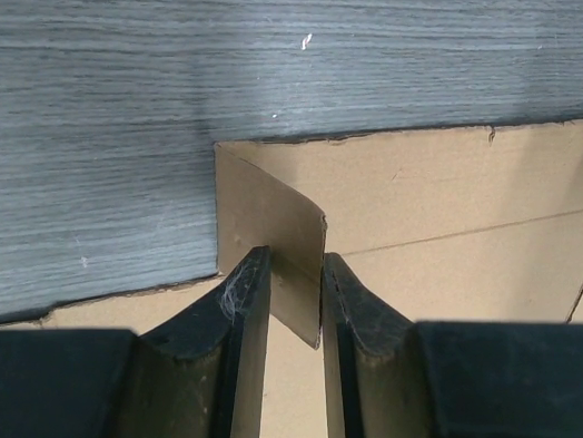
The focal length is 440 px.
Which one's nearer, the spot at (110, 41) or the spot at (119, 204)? The spot at (110, 41), I think.
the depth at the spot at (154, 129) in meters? The spot at (154, 129) sits about 0.146 meters away.
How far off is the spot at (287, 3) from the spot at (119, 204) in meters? It's about 0.090 meters.
